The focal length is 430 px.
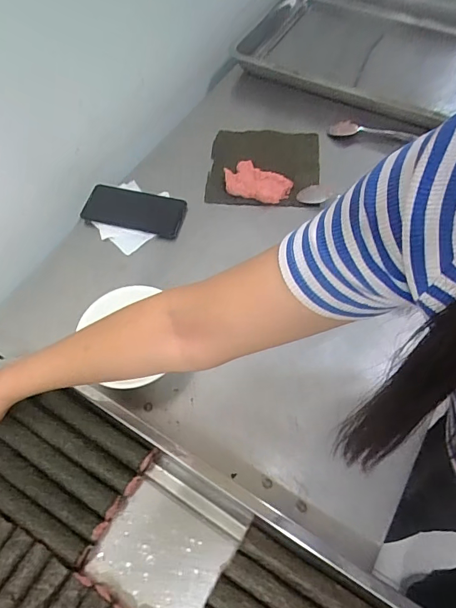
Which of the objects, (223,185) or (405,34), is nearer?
(223,185)

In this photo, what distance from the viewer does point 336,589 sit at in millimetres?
432

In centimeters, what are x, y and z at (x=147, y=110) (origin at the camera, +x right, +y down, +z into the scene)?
(-21.8, -52.2, 114.9)

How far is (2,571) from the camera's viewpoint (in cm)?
45.2

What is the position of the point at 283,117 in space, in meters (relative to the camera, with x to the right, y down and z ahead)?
(0.108, -0.360, 0.822)

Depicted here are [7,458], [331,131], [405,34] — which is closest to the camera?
[7,458]

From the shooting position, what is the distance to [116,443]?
508 millimetres

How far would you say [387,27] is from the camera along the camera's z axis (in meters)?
1.082

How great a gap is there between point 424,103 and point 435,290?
0.764 meters

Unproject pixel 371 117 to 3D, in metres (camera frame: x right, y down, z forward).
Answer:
(0.268, -0.348, 0.794)

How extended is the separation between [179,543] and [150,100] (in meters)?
1.018

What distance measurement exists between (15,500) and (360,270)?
0.466 meters

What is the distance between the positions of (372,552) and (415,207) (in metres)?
0.413

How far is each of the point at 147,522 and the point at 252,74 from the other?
0.855 metres

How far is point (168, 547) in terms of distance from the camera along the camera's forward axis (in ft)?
1.585

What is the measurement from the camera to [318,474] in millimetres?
506

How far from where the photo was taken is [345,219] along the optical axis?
25.0 centimetres

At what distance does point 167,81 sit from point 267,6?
28.3cm

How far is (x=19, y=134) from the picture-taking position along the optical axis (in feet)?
2.148

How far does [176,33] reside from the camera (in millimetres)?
791

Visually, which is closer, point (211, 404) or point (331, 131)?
point (211, 404)

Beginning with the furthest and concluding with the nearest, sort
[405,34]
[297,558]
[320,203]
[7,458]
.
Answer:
[405,34] → [320,203] → [7,458] → [297,558]

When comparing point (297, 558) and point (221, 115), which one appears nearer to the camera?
point (297, 558)
